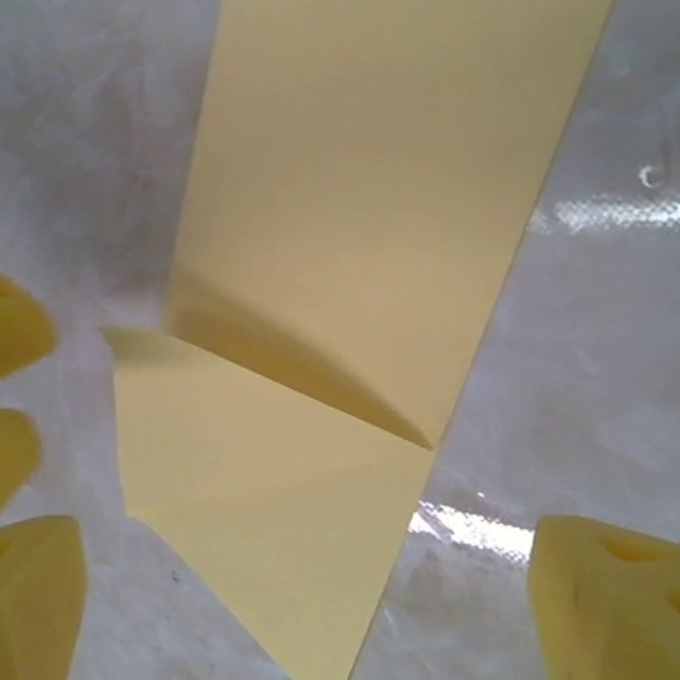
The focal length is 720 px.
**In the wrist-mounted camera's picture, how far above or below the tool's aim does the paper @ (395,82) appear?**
4.3 centimeters up

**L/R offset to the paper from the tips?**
2.0 centimeters right

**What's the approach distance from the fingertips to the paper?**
9.3 centimeters

